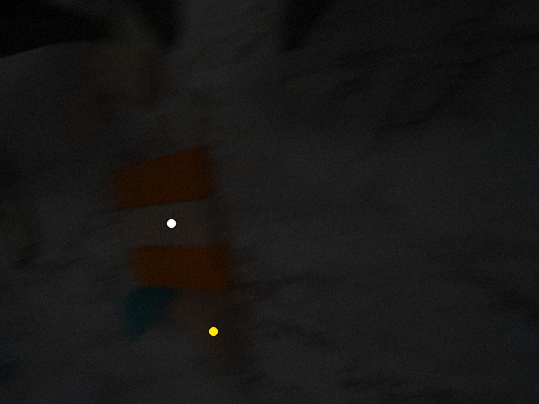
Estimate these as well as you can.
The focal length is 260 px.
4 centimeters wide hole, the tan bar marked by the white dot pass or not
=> Yes.
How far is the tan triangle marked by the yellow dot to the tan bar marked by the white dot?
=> ~6.9 centimeters.
